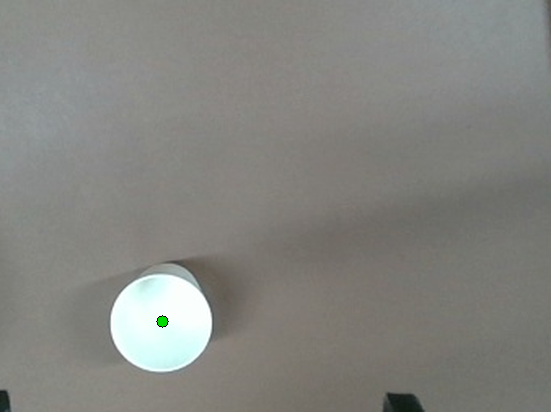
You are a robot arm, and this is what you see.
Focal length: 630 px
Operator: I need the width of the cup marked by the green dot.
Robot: 0.080 m
